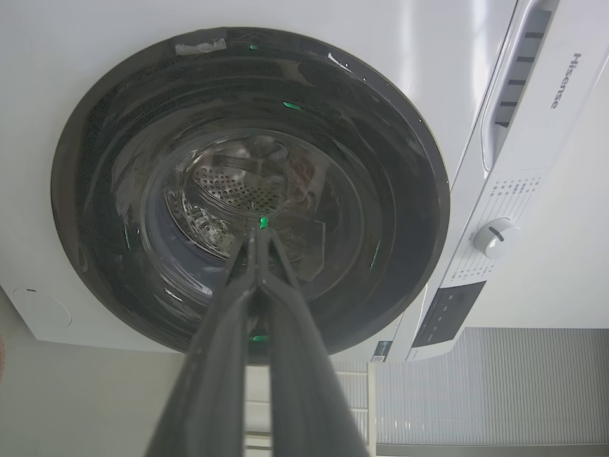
What's the camera's distance to the spot at (68,137)?
(1) 0.18 metres (2) 0.32 metres
=> (2)
If I'm looking through this camera, how far away is the spot at (519,174)?
(1) 1.34 metres (2) 2.37 metres (3) 0.43 metres (4) 0.76 metres
=> (3)
In this photo, does the spot at (368,251) lie less than 0.72 metres from the point the shot was taken from?
(1) No (2) Yes
=> (2)
From the camera's viewpoint, is the spot at (227,179) closer in than the spot at (74,433)?
(1) Yes (2) No
=> (1)
Quick one: depth of the spot at (123,265)?
(1) 0.71 metres (2) 1.19 metres (3) 0.25 metres (4) 0.42 metres
=> (4)
